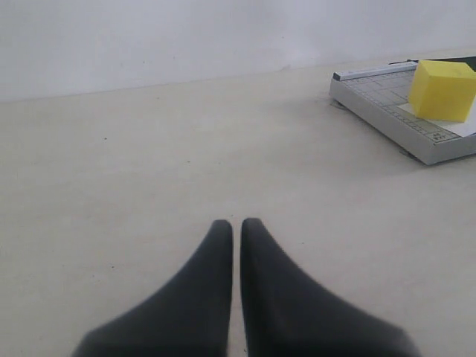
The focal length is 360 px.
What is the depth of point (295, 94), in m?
0.633
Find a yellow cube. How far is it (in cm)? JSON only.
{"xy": [442, 94], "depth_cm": 46.0}
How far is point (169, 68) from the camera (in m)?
0.652
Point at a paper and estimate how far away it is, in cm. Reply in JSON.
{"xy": [463, 129], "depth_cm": 46.0}
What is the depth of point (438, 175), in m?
0.445
